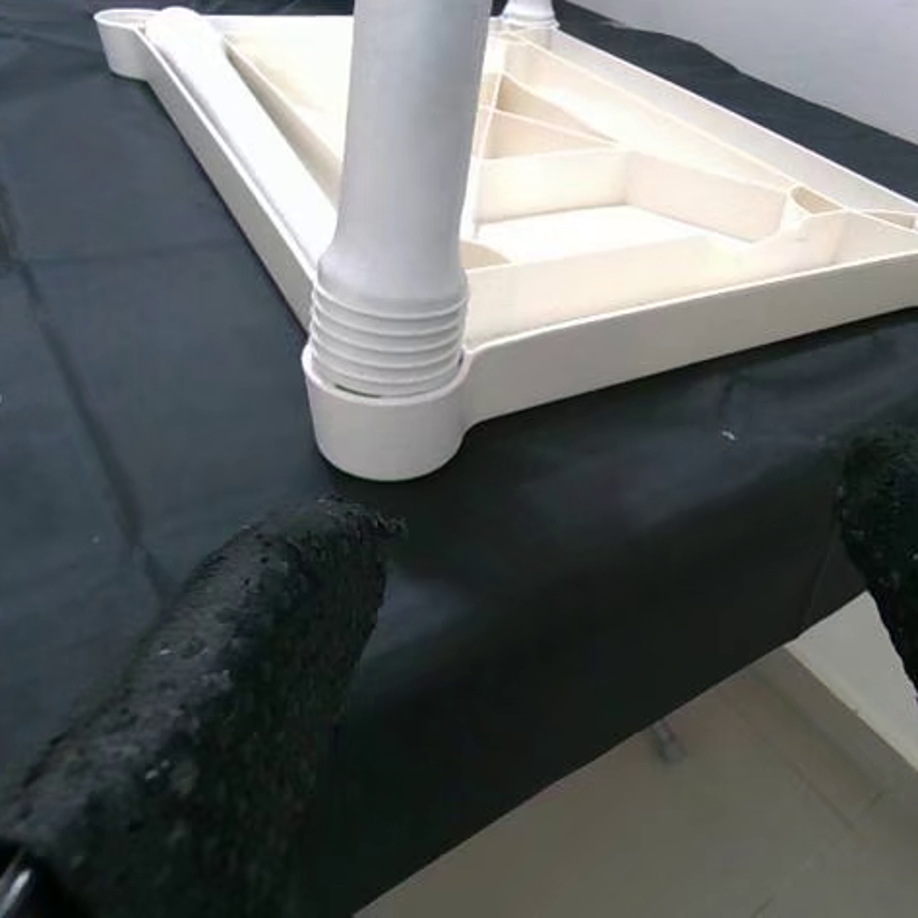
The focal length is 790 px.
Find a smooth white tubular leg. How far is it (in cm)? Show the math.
Position in the image: (394, 287)
Edges: (341, 183), (464, 196)
Size in the image = √((464 - 341)² + (196 - 183)²) = 124 px
Actual size ≈ 3.5 cm
Depth = focal length · actual size / size in the image = 790 · 3.5 / 124 = 22.3 cm
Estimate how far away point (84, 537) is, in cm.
23.7
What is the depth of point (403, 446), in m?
0.26
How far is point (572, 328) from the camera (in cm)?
29.2
